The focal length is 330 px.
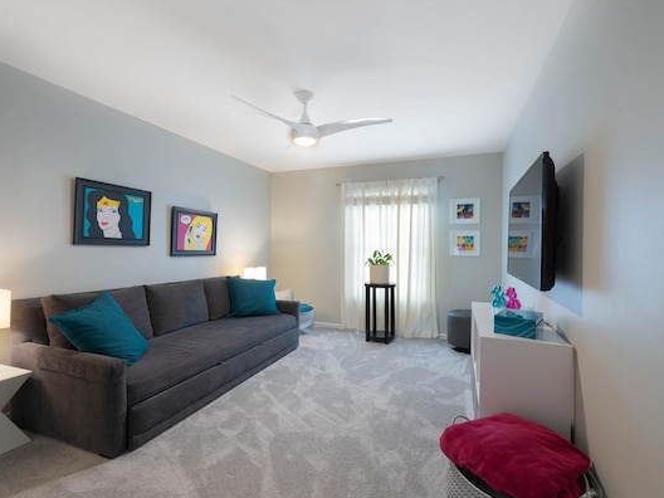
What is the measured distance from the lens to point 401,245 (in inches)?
183

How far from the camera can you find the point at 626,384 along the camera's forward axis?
3.59 feet

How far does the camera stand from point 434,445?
2049 mm

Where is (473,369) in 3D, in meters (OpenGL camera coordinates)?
(1.08, -0.91, -2.50)

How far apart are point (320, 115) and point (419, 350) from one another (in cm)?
291

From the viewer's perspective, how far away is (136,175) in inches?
129

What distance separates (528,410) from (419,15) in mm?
2161

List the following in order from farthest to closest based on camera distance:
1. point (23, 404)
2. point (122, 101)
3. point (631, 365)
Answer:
1. point (122, 101)
2. point (23, 404)
3. point (631, 365)

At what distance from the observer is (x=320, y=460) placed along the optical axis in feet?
6.29

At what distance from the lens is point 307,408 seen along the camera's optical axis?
2.54m

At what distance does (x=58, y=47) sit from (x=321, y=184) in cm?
346

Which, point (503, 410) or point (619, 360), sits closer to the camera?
point (619, 360)

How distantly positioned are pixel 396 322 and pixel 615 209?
370 cm

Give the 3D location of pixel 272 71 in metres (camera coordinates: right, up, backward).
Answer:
(-0.42, 1.26, -2.30)

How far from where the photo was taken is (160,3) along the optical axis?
5.61ft

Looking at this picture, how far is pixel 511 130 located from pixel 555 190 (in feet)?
7.08

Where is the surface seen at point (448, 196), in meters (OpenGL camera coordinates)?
(1.61, 0.73, -4.49)

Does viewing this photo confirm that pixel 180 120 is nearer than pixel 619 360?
No

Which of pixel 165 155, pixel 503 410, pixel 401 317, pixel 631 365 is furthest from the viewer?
pixel 401 317

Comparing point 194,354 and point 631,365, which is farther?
point 194,354

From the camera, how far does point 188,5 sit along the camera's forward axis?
1.72 m

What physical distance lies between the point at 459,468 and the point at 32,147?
3.45 metres

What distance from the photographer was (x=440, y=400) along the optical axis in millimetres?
2662
